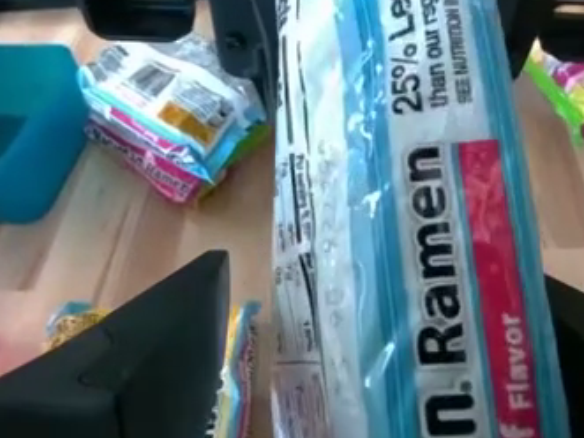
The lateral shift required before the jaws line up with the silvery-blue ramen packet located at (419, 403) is 3 millimetres right.
